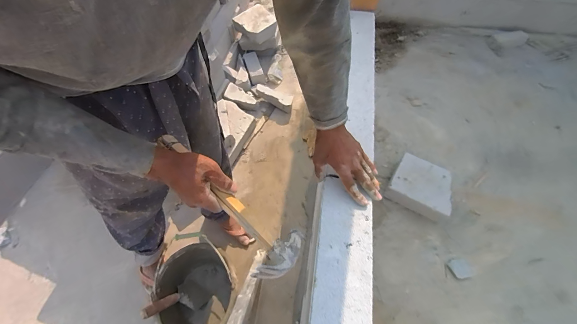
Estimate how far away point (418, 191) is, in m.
1.08
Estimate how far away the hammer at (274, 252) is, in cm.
44.9
